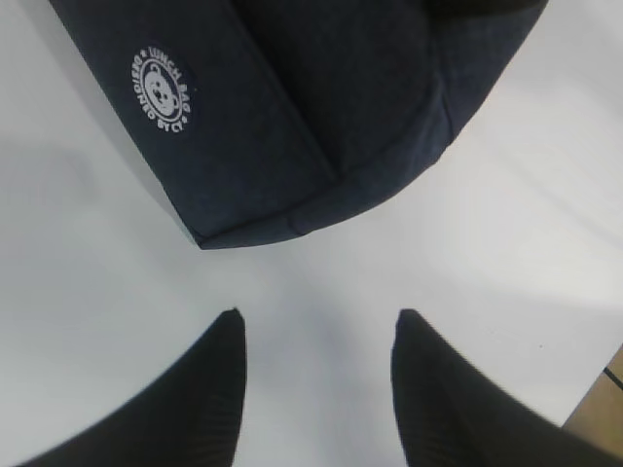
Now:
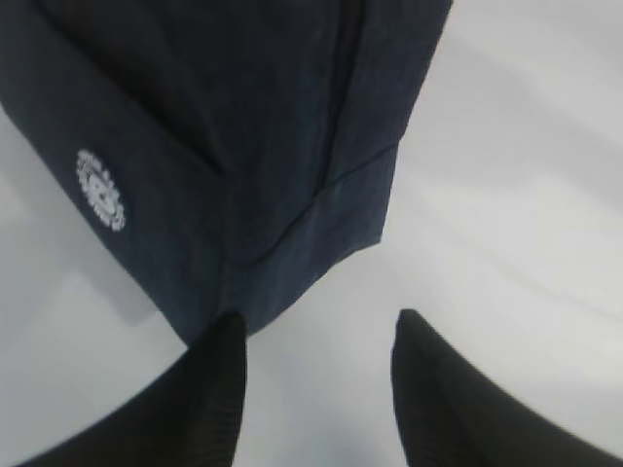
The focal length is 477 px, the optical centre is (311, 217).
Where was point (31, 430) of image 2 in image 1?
[35, 276]
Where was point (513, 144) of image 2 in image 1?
[548, 68]
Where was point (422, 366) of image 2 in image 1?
on the gripper
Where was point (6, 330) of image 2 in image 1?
[10, 171]
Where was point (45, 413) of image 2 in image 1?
[50, 261]
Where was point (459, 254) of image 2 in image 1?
[478, 171]
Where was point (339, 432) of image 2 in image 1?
[341, 319]
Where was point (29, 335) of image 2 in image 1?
[35, 180]
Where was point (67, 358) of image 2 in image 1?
[76, 210]
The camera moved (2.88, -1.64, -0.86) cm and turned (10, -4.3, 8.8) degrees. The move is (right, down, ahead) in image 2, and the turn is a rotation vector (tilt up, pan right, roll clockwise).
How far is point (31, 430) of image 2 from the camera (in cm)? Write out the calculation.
In image 1: (35, 276)
Lens distortion: small
Without the rotation = (35, 276) rotated by (-10, 4.3, -8.8) degrees = (88, 399)
Disparity in x = 88 - 31 = 57 px
Pixels from centre = 88 - 311 = -223 px
Depth = (focal length · move right - pixels from centre · move ahead) / disparity = (477 · 2.88 - (-223) · (-0.86)) / 57 = (1373.76 - 191.78) / 57 = 1181.98 / 57 = 20.7 cm
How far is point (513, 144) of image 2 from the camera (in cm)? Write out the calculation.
In image 1: (548, 68)
Lens distortion: small
Without the rotation = (548, 68) rotated by (-10, 4.3, -8.8) degrees = (563, 115)
Disparity in x = 563 - 513 = 50 px
Pixels from centre = 563 - 311 = 252 px
Depth = (focal length · move right - pixels from centre · move ahead) / disparity = (477 · 2.88 - 252 · (-0.86)) / 50 = (1373.76 - (-216.72)) / 50 = 1590.48 / 50 = 31.8 cm
